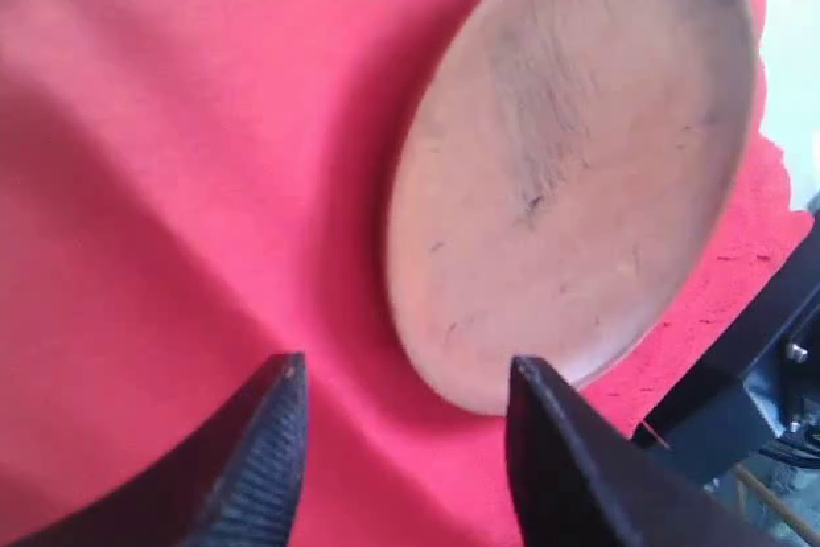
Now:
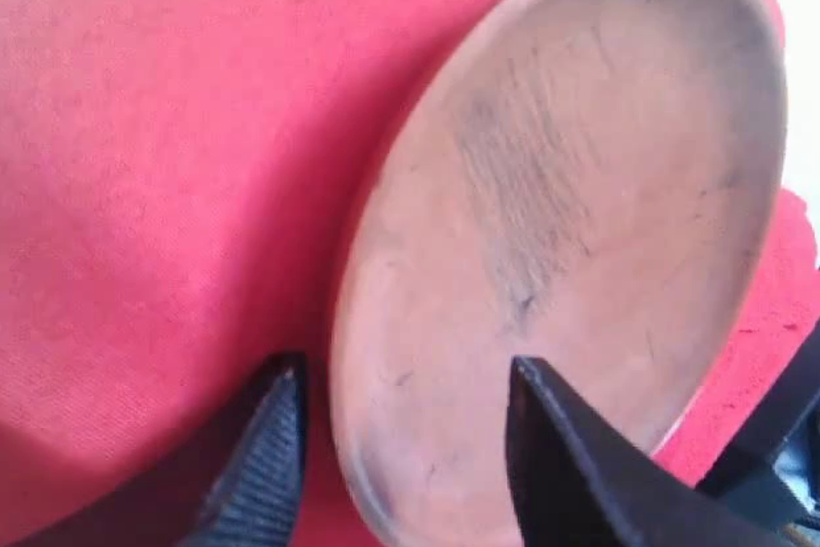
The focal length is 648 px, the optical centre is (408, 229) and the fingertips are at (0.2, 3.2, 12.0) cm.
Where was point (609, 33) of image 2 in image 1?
out of view
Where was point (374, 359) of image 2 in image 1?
[417, 227]
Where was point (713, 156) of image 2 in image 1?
[697, 96]
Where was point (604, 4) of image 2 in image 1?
out of view
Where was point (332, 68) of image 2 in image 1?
out of view
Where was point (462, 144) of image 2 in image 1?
[493, 64]
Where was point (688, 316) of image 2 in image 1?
[667, 229]
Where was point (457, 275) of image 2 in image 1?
[482, 164]
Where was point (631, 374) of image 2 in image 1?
[618, 276]
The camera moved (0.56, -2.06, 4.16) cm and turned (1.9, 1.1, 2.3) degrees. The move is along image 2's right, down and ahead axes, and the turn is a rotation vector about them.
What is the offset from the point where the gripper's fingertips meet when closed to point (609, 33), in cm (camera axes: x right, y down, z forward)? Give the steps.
In image 1: out of view, so can't triangulate
Depth ≈ 13.3 cm
Right of the camera = (x − centre x) × depth ÷ focal length = (609 − 408) × 13.3 ÷ 648 = 4.1 cm
Down from the camera = (y − centre y) × depth ÷ focal length = (33 − 229) × 13.3 ÷ 648 = -4.0 cm
From the fingertips = (right, down, depth) − fingertips = (4.1, -4.0, 13.3) − (0.2, 3.2, 12.0) = (3.9, -7.2, 1.3) cm
Is that point where the fingertips would close? no
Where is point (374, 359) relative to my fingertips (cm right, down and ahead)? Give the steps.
In image 1: (417, 227)
Lens distortion: small
Without the rotation = (417, 227) rotated by (-1.9, -1.1, -2.3) degrees = (405, 248)
Parallax in y = 248 − 359 = -111 px
Pixels from centre = 248 − 229 = 19 px
Depth = (focal length × move down − pixels from centre × move ahead) ÷ parallax = (648 × (-2.06) − 19 × 4.16) ÷ (-111) = (-1334.88 − 79.04) ÷ (-111) = -1413.92 ÷ (-111) = 12.7 cm
Right of the camera = (x − centre x) × depth ÷ focal length = (374 − 408) × 12.7 ÷ 648 = -0.7 cm
Down from the camera = (y − centre y) × depth ÷ focal length = (359 − 229) × 12.7 ÷ 648 = 2.5 cm
From the fingertips = (right, down, depth) − fingertips = (-0.7, 2.5, 12.7) − (0.2, 3.2, 12.0) = (-0.9, -0.7, 0.7) cm
Is that point where the fingertips would close? maybe
